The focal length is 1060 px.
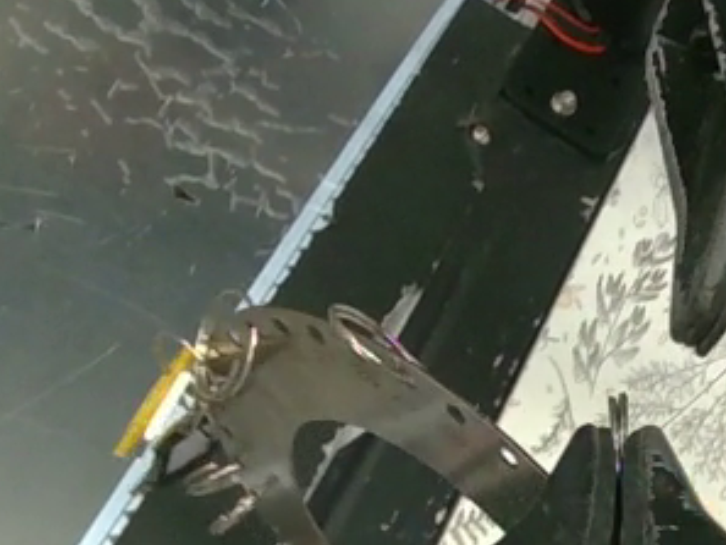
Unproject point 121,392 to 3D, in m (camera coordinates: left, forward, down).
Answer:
(0.099, 0.487, 0.052)

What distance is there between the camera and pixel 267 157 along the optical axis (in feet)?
1.774

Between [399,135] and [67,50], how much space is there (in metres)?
0.157

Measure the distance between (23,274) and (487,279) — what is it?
21.0 centimetres

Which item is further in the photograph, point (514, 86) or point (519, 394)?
point (514, 86)

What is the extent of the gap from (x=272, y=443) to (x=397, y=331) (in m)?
0.326

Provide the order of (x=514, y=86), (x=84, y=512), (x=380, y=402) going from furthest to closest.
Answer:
1. (x=514, y=86)
2. (x=84, y=512)
3. (x=380, y=402)

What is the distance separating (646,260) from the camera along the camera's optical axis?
1.889ft

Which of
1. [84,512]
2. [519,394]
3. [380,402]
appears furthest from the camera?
[519,394]

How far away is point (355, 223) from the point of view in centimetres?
53.8

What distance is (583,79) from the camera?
23.58 inches

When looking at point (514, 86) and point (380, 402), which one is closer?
point (380, 402)

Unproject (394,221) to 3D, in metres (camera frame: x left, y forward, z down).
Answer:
(-0.018, 0.543, -0.025)

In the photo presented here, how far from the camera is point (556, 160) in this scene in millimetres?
580

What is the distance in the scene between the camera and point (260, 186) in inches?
21.03

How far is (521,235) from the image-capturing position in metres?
0.560

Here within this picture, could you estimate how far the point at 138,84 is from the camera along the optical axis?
0.540 m

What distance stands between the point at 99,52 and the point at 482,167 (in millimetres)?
190

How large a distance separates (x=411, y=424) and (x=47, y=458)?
0.320m

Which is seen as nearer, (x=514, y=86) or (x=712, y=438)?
(x=712, y=438)

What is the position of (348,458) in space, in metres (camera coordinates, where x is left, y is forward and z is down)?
(0.005, 0.497, 0.085)

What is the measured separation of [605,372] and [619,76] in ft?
0.588

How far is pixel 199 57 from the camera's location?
552mm
